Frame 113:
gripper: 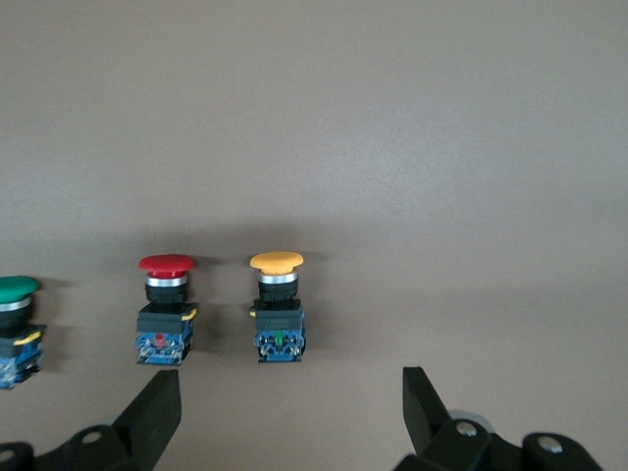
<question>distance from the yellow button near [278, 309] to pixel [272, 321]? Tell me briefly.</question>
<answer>Looks like 0.9 cm.</answer>
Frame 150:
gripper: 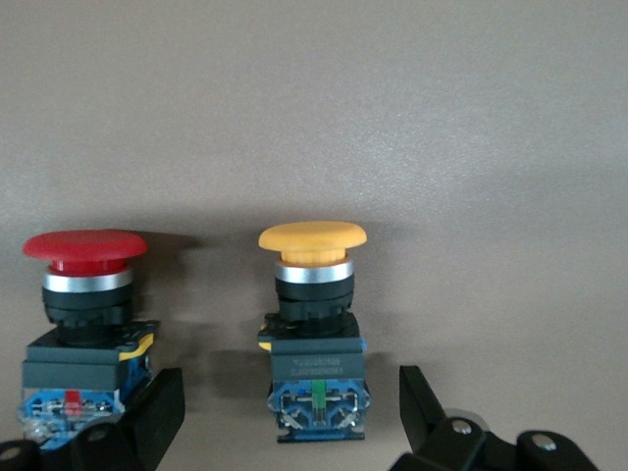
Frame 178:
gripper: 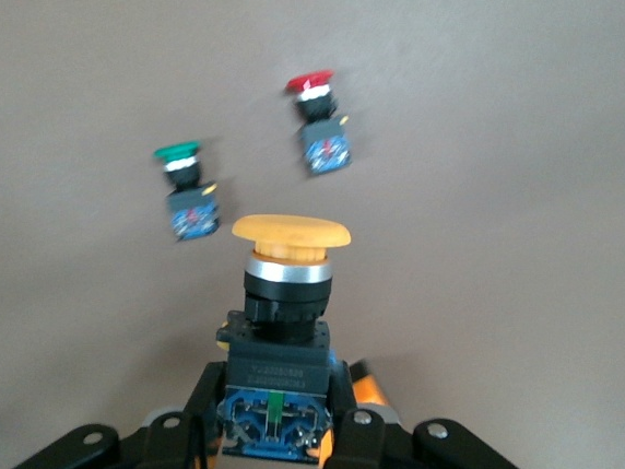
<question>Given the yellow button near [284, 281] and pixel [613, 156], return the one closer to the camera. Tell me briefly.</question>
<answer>the yellow button near [284, 281]</answer>
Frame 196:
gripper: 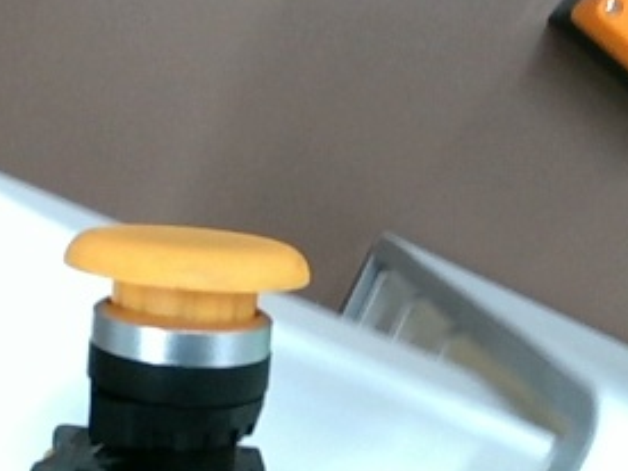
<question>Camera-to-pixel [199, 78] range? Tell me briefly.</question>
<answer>Estimated at 46.1 cm.</answer>
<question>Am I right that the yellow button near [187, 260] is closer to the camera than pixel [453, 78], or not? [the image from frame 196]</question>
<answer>Yes</answer>
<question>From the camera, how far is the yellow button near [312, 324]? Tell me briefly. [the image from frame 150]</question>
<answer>The camera is 13.7 cm from the yellow button near [312, 324].</answer>
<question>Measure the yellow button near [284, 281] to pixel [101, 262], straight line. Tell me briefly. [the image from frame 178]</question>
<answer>Roughly 31.7 cm in a straight line.</answer>
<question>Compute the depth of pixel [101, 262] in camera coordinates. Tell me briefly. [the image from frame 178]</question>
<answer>Close to 38.6 cm.</answer>
